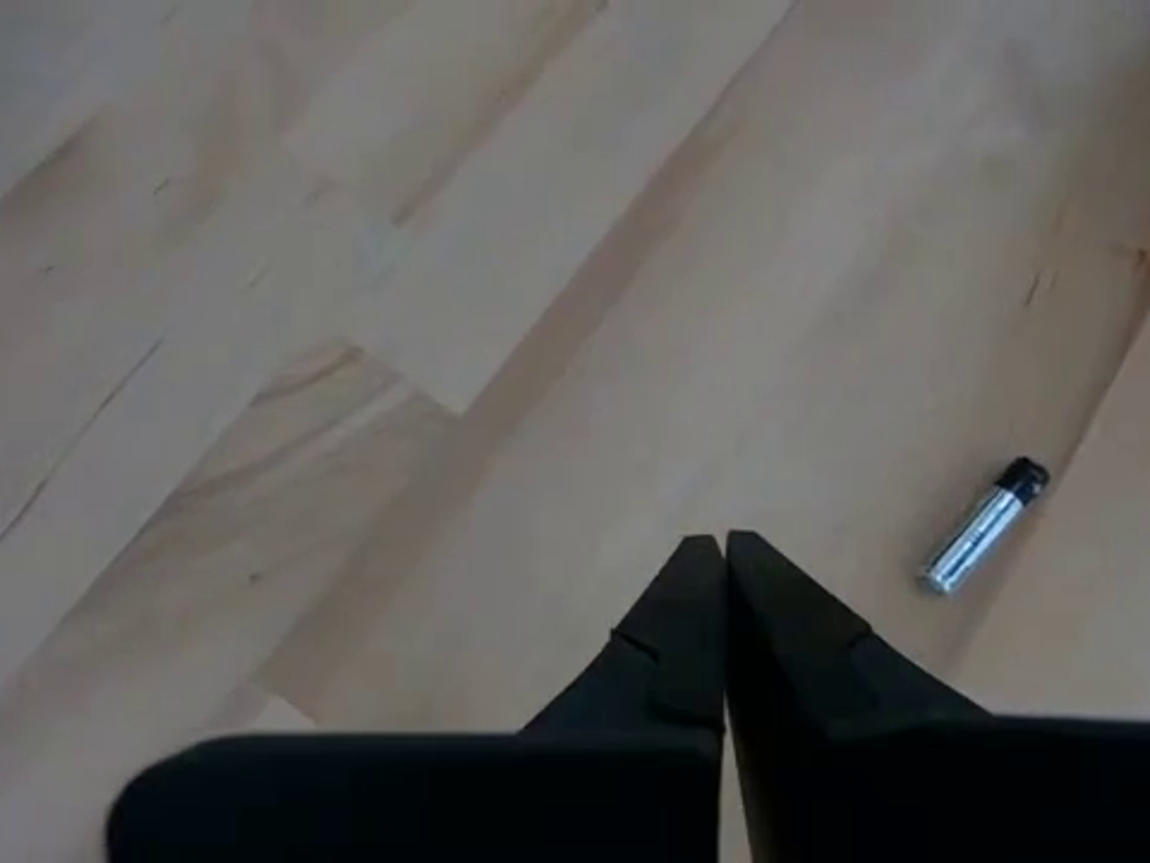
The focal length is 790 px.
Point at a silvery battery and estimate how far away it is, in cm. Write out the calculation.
Pixel: (981, 533)
Opposite edges: (930, 587), (1036, 465)
Apparent size = √((1036 - 930)² + (587 - 465)²) = 162 px
True size ≈ 4.3 cm
Depth = focal length × true size / apparent size = 790 × 4.3 / 162 = 21.0 cm
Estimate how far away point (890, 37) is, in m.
0.242
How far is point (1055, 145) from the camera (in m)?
0.235
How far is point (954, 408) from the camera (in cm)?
21.2
